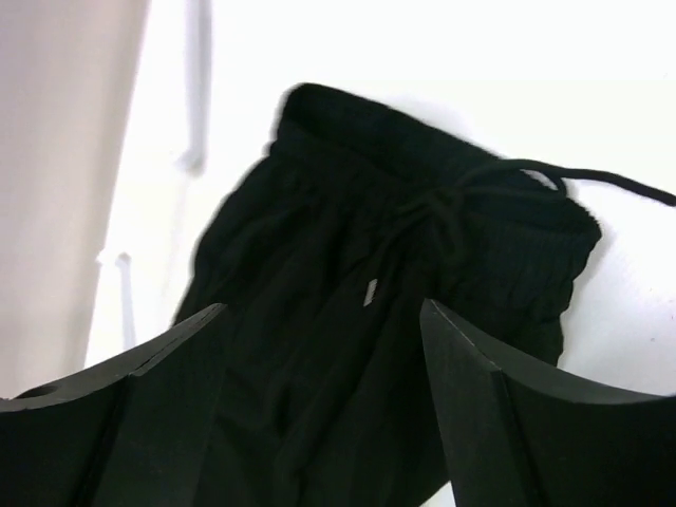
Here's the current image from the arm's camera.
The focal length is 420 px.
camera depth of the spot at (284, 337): 0.313 meters
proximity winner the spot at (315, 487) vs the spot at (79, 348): the spot at (315, 487)
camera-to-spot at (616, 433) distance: 0.047 meters
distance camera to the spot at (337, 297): 0.284 meters
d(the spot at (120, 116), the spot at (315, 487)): 0.455 meters
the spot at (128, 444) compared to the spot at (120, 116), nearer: the spot at (128, 444)
